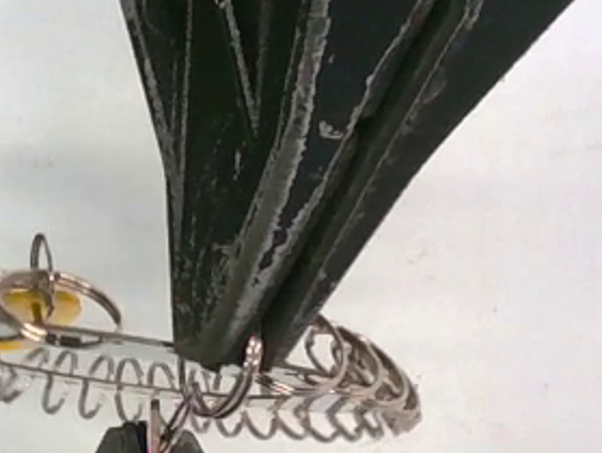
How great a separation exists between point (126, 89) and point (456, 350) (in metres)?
0.217

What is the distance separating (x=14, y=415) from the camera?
0.345m

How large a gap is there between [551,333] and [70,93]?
0.291m

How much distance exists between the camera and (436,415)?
44.6 cm

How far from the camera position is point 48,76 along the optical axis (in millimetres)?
378

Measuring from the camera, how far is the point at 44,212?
0.366m

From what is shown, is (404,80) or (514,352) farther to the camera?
(514,352)

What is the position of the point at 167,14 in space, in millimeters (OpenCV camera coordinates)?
(-19, -30, 125)

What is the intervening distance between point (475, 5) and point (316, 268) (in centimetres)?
3.7

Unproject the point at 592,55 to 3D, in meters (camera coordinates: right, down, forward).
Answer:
(0.165, -0.096, 0.537)

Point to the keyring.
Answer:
(108, 374)

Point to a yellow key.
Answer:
[26, 303]

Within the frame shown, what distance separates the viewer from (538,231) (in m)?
0.497

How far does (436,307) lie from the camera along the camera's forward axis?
0.457 meters

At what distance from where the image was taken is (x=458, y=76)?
104 millimetres

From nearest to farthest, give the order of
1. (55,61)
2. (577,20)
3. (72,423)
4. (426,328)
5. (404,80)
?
(404,80) → (72,423) → (55,61) → (426,328) → (577,20)

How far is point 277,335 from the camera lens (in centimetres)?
12.3

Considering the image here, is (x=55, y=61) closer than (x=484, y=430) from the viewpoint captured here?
Yes

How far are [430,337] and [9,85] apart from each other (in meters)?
0.244
